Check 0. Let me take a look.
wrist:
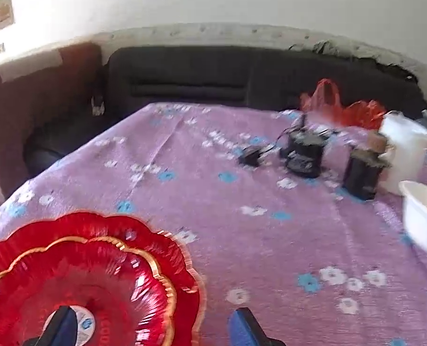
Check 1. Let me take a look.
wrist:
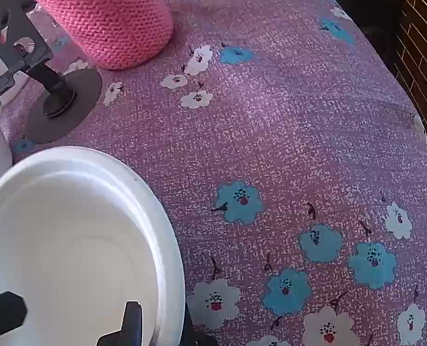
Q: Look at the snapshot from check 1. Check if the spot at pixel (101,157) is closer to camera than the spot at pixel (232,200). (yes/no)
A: Yes.
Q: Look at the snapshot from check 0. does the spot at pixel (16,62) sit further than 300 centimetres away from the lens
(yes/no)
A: No.
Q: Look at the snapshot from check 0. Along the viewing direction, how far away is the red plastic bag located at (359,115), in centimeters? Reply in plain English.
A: The red plastic bag located at (359,115) has a depth from the camera of 108.1 centimetres.
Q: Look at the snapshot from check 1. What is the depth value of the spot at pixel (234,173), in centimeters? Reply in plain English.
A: The distance from the camera to the spot at pixel (234,173) comes out to 15.4 centimetres.
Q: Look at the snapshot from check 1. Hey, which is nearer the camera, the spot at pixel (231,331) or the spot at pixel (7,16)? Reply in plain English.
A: Weighing the spot at pixel (231,331) against the spot at pixel (7,16) for camera distance, the nearer is the spot at pixel (231,331).
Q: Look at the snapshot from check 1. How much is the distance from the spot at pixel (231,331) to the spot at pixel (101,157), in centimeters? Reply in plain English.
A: Between the spot at pixel (231,331) and the spot at pixel (101,157), the distance is 9.8 centimetres.
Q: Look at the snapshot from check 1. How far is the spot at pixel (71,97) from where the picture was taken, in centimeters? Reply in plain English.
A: The camera is separated from the spot at pixel (71,97) by 22.4 centimetres.
